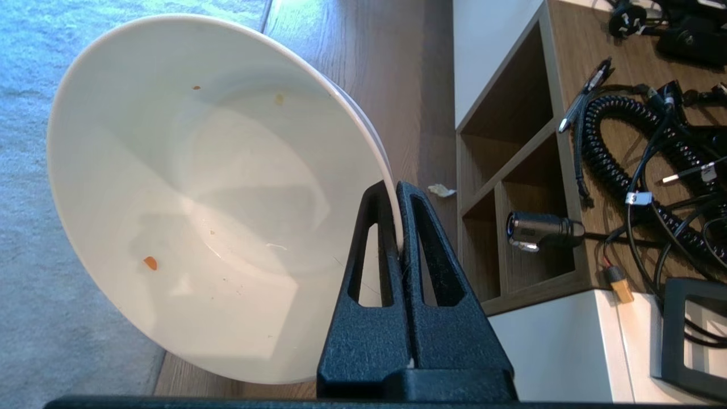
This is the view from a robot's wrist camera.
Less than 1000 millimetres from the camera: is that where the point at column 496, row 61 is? yes
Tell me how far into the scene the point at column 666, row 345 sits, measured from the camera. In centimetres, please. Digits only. 29.5
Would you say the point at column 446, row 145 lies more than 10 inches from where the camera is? yes
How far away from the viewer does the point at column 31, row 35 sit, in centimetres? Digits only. 80.0
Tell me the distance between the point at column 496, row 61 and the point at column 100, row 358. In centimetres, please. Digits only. 81.6
